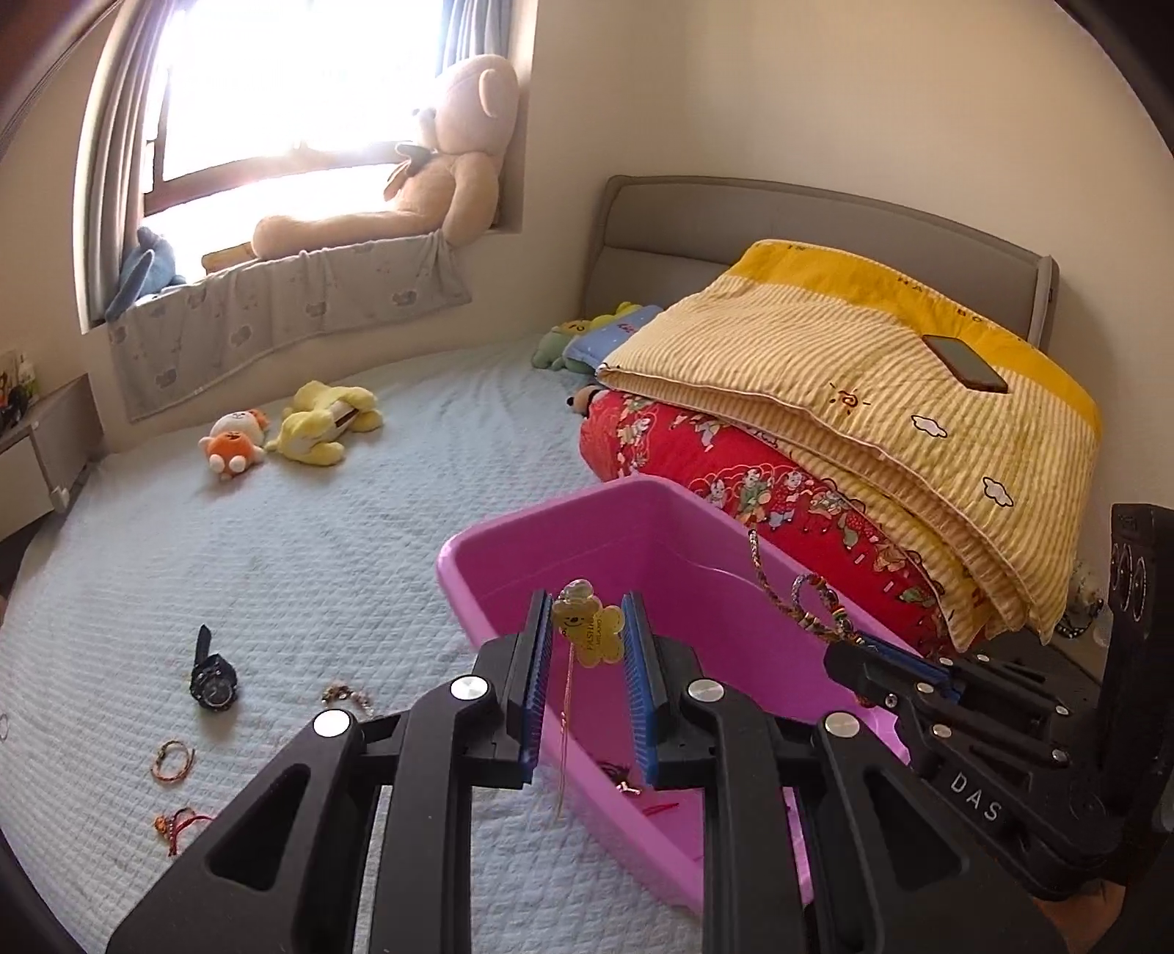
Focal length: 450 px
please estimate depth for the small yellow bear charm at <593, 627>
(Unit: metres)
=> 0.116 metres
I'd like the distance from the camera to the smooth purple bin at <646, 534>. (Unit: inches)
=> 18.8 inches
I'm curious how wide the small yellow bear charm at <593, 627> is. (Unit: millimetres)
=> 16 millimetres
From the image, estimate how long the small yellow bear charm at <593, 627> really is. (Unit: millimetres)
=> 24 millimetres
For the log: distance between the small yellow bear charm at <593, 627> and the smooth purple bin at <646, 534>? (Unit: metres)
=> 0.366 metres
